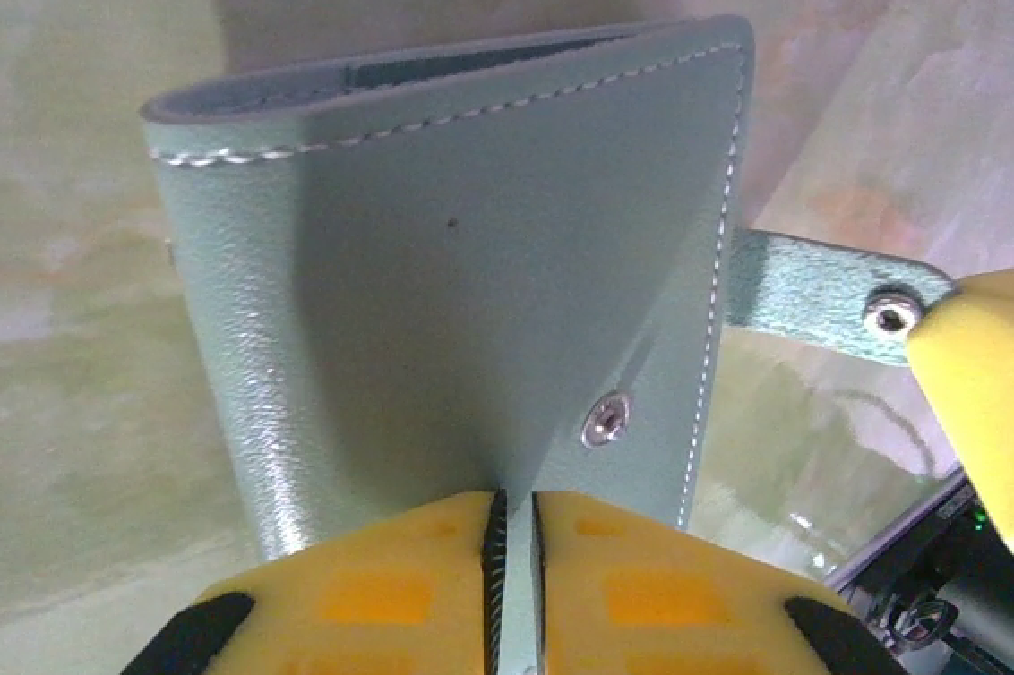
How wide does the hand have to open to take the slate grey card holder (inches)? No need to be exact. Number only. 2
